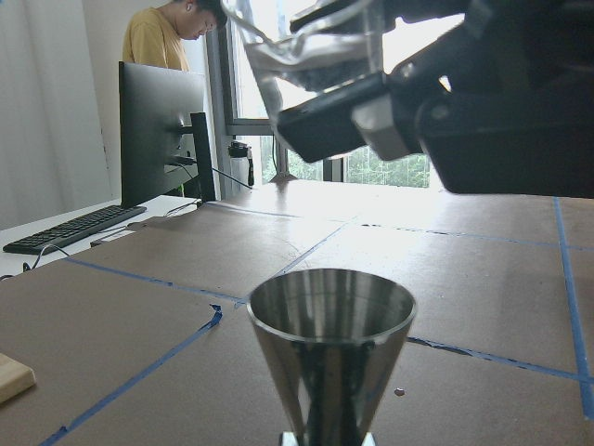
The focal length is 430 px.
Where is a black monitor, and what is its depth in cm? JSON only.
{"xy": [161, 99], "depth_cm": 106.3}
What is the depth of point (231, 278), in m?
0.676
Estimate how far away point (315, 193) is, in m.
1.220
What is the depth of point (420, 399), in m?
0.395
